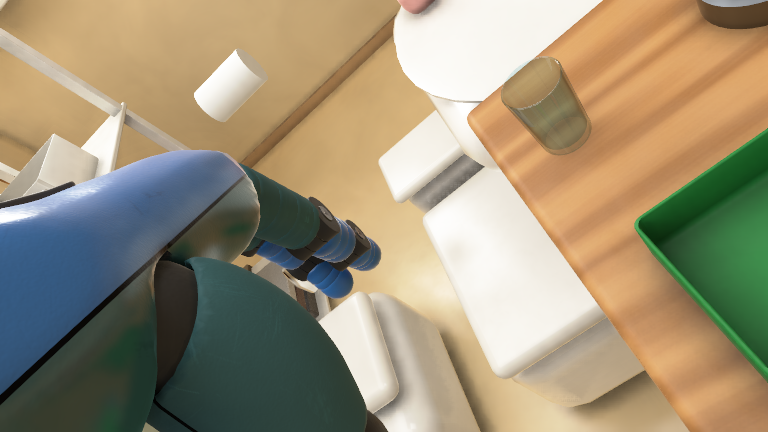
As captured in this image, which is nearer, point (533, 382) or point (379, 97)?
point (533, 382)

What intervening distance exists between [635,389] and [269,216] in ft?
4.006

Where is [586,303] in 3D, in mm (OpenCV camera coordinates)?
(350, 151, 900)

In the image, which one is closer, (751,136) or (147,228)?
(147,228)

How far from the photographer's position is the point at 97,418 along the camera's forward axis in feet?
0.202

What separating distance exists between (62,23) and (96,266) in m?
2.588

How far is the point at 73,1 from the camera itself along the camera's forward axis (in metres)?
2.119

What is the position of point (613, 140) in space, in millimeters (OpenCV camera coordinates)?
(204, -67, 463)

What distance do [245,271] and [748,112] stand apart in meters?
0.441

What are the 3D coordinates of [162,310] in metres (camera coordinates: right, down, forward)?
(-0.033, 0.014, 0.078)

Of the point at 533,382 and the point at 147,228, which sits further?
the point at 533,382

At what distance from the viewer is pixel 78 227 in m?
0.073

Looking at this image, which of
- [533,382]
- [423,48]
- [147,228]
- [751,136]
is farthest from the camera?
[533,382]

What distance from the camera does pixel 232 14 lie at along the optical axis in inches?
91.08

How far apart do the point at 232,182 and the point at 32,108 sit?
2.759m

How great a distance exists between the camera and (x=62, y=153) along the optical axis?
1.402 metres

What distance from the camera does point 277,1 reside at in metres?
2.327

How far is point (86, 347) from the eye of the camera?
0.061 m

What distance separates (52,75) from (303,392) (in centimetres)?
176.3

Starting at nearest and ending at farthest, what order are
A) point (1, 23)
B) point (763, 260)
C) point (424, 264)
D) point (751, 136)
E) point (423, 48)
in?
1. point (763, 260)
2. point (751, 136)
3. point (423, 48)
4. point (424, 264)
5. point (1, 23)

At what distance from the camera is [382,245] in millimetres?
1885

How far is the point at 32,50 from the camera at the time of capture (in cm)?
147.1

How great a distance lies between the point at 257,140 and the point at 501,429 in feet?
6.511
